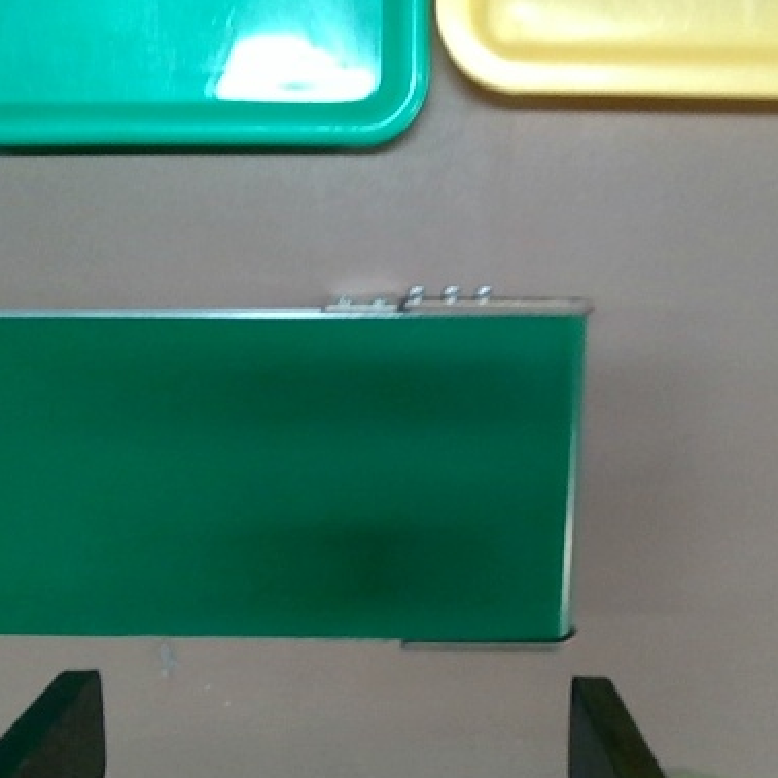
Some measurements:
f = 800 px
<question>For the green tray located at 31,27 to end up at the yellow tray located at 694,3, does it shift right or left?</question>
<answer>Right</answer>
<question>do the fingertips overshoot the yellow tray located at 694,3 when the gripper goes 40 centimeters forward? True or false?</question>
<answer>True</answer>
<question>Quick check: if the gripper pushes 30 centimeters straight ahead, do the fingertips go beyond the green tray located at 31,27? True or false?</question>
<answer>True</answer>
